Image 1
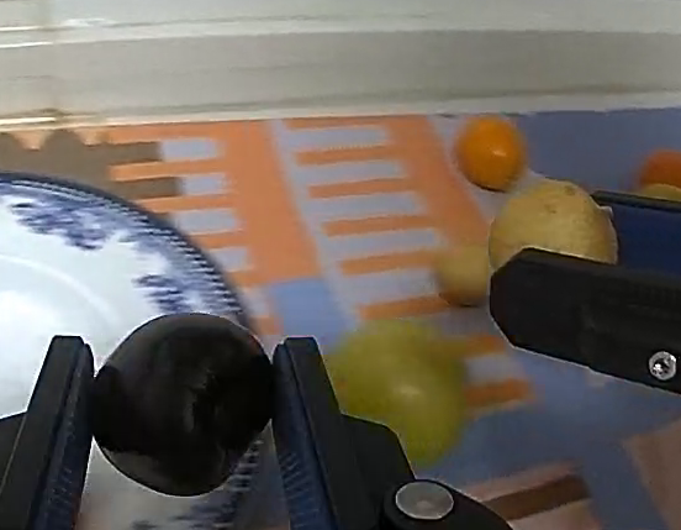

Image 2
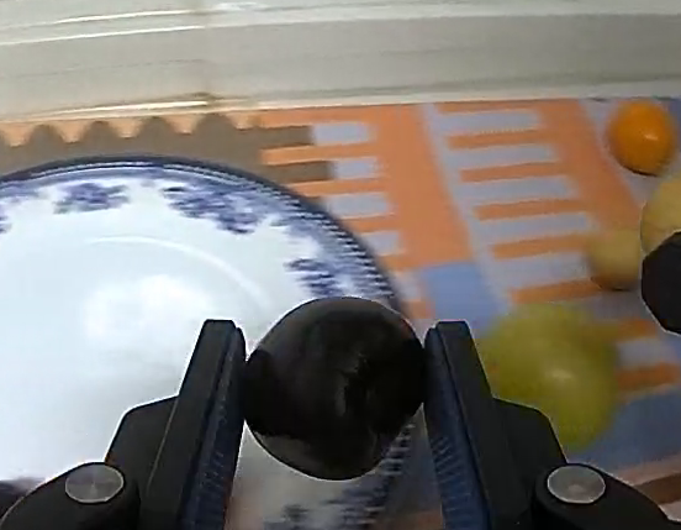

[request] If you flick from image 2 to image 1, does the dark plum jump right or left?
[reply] Left
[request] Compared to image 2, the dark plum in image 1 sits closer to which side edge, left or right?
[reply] Left
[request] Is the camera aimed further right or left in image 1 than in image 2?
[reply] Right
